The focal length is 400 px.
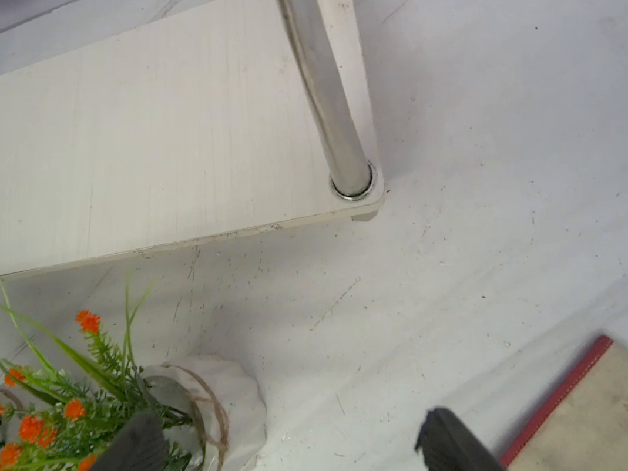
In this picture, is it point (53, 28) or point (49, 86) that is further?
point (53, 28)

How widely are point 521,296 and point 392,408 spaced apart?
116mm

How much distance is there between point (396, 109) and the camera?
340mm

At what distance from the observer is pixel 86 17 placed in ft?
1.512

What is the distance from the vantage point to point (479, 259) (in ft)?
0.984

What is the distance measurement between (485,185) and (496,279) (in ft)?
0.218

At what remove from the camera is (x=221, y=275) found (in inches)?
13.60

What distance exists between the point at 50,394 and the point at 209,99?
0.218m

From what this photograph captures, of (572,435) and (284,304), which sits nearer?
(572,435)

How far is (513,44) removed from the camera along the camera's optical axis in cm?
32.9

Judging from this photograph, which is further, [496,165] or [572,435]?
[496,165]

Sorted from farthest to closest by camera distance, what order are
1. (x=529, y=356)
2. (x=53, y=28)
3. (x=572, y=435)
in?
(x=53, y=28) > (x=529, y=356) > (x=572, y=435)

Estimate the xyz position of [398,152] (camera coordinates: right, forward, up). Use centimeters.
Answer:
(6.9, 33.1, 6.5)

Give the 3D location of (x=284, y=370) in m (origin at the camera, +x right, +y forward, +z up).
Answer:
(-0.024, 0.314, -0.097)

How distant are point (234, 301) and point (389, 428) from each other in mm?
149

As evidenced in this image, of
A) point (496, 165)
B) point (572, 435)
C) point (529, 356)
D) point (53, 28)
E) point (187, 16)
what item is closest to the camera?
point (572, 435)

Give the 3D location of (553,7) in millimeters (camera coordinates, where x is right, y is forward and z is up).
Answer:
(196, 328, 176)

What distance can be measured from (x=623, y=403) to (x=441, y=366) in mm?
103

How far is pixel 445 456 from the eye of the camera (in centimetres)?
8.8

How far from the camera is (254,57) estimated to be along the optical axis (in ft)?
1.009

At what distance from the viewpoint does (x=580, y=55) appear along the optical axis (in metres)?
0.314

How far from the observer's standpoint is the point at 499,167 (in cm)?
31.1

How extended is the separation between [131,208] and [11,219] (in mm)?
126
